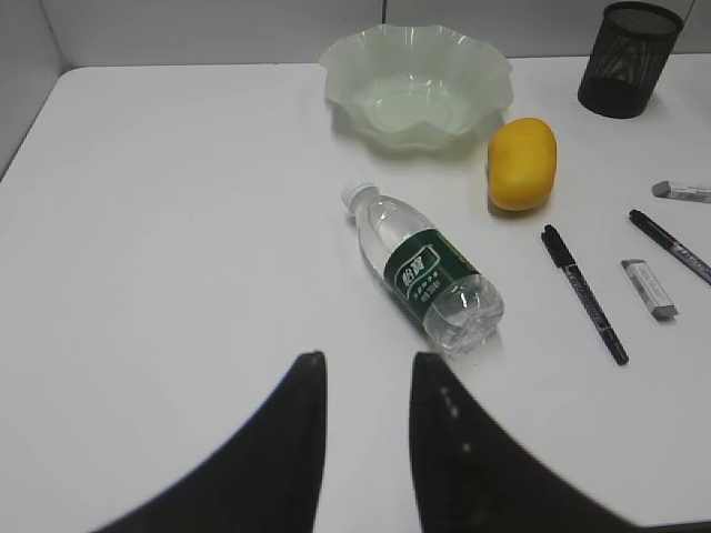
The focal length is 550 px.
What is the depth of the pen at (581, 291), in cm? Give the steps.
True size ≈ 13.6 cm
Opposite edges: (545, 227), (623, 364)
Apparent size = √((623 - 545)² + (364 - 227)²) = 158 px
Distance = focal length · true size / apparent size = 550 · 13.6 / 158 = 47.3 cm
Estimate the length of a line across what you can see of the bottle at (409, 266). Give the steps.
True size ≈ 5.5 cm
Opposite edges: (388, 284), (444, 239)
Apparent size = √((444 - 388)² + (284 - 239)²) = 72 px
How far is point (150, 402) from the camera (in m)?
0.38
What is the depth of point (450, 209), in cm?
51.7
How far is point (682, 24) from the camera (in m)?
0.58
